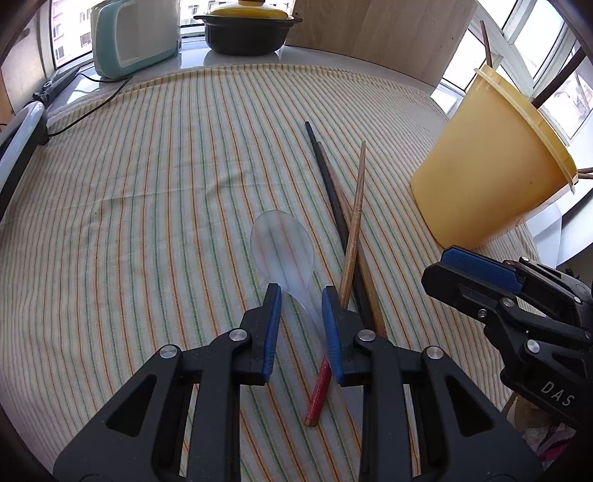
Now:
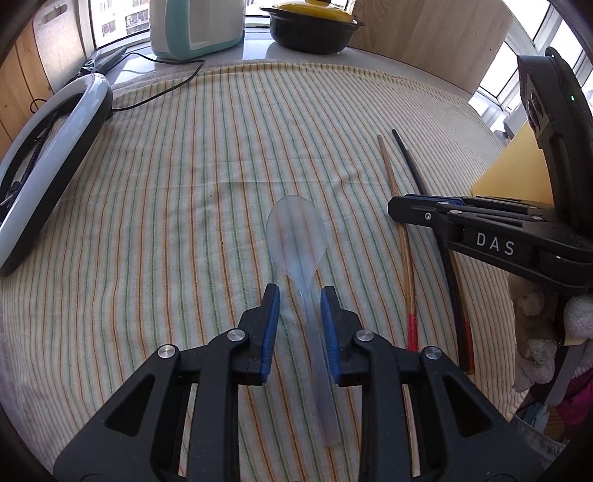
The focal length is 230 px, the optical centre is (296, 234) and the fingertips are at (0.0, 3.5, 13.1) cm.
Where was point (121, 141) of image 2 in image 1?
[49, 165]
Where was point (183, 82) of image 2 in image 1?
[104, 102]
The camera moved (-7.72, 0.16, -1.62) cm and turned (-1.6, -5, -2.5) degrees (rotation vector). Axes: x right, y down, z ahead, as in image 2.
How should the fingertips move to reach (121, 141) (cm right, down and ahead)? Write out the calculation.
In image 1: (49, 165)
Lens distortion: too large to triangulate
Estimated depth: about 15.3 cm
Right of the camera: about -16.3 cm
Down from the camera: about -8.7 cm
Offset = (right, down, depth) - fingertips = (-16.3, -8.7, 15.3) - (0.0, 3.5, 13.1) = (-16.3, -12.2, 2.2) cm
Would the fingertips close on that exact spot? no
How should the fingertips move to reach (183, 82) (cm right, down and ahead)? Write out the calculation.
In image 1: (104, 102)
Lens distortion: too large to triangulate
Estimated depth: about 19.2 cm
Right of the camera: about -12.8 cm
Down from the camera: about -17.1 cm
Offset = (right, down, depth) - fingertips = (-12.8, -17.1, 19.2) - (0.0, 3.5, 13.1) = (-12.8, -20.6, 6.1) cm
Would the fingertips close on that exact spot? no
